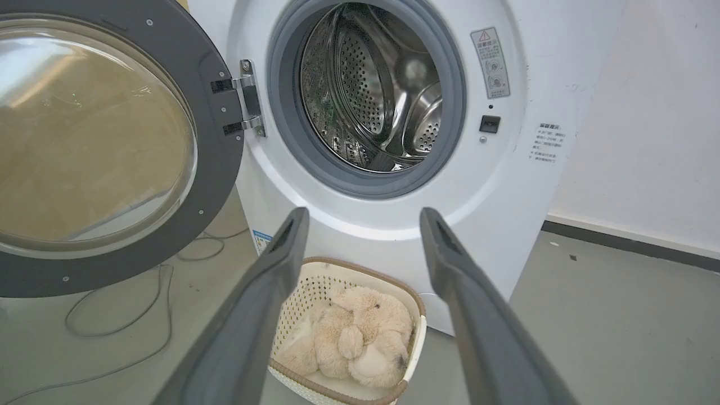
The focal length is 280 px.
Prompt: Straight-line distance, the spot at pixel (x=598, y=229) to the door at (x=208, y=101)? Don't use digits.
Response: One hundred seven centimetres

Prompt: Check whether the spot at pixel (x=406, y=52) lies at a greater depth than the spot at pixel (x=445, y=181). Answer yes or no.
Response: Yes

Prompt: farther from camera: the spot at pixel (x=116, y=210) or the spot at pixel (x=351, y=370)?
Response: The spot at pixel (x=351, y=370)

